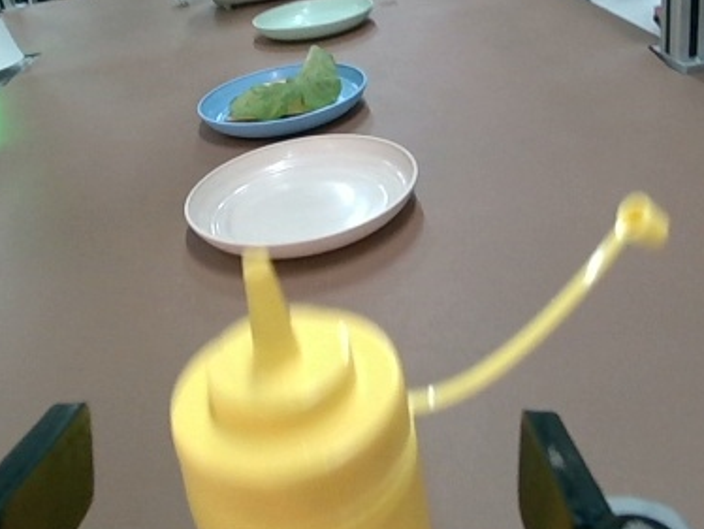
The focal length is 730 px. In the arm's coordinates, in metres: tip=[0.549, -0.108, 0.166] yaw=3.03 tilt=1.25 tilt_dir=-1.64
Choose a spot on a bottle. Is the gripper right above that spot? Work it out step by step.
Bottle: at (294, 439)
Spot straight below the gripper: (314, 434)
Gap right in the picture ~ -0.005 m
Gap up in the picture ~ 0.000 m
Picture right, in the arm's axes = (cos(yaw), sin(yaw)) = (cos(3.03), sin(3.03)) = (-0.994, 0.111)
Picture up, in the arm's axes = (-sin(yaw), cos(yaw)) = (-0.111, -0.994)
Move = gap right * picture right + gap up * picture up = -0.005 * (-0.994, 0.111) + 0.000 * (-0.111, -0.994) = (0.005, -0.001) m
New position = tip + move = (0.549, -0.108) + (0.005, -0.001) = (0.554, -0.109) m
Length of the move = sqrt(0.005**2 + (-0.001)**2) = 0.005 m
Lined up (within 0.02 m)? 0.005 < 0.02, so yes
